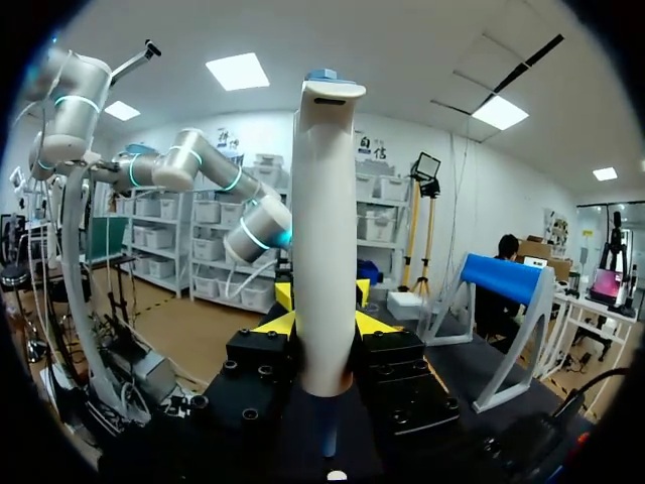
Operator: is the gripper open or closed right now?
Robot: closed around something
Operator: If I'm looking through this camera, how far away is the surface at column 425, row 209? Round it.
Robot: 2.5 m
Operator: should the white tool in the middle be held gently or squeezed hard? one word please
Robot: gently
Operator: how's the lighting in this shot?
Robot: it's bright overall, with white ceiling panels lighting the room.
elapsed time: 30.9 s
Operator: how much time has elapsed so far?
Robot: 30.9 seconds have elapsed.
